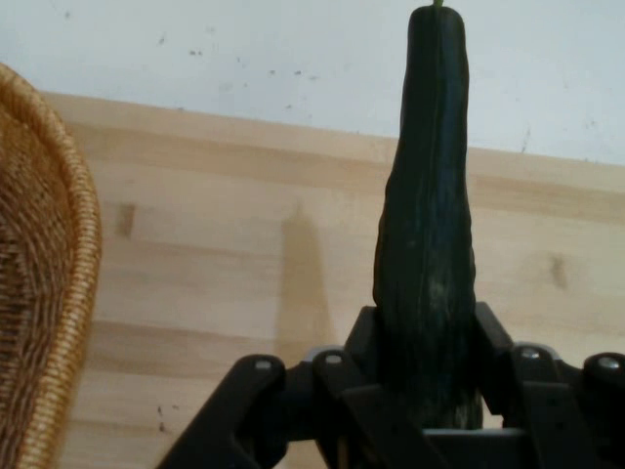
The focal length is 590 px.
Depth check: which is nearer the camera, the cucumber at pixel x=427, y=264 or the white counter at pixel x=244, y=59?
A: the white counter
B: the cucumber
B
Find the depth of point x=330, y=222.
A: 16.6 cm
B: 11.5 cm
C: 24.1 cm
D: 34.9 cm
D
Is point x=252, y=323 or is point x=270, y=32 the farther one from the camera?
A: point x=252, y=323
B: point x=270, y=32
B
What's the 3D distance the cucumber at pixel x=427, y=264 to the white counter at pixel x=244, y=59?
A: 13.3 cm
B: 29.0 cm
B
